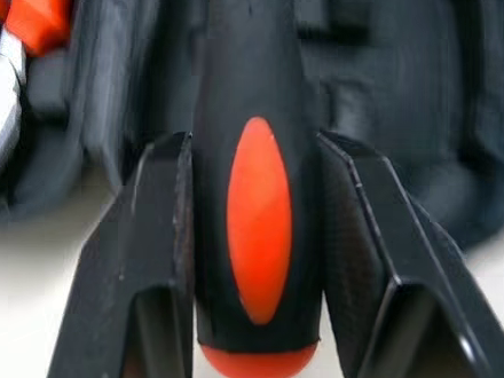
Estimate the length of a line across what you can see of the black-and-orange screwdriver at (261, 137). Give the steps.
Physical size ≈ 2.2 cm
Edge pixels: (194, 139), (315, 136)
Size in pixels = √((315 − 194)² + (139 − 136)²) = 121 px
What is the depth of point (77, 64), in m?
0.143
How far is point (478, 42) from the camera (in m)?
0.166
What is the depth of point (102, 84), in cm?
13.8
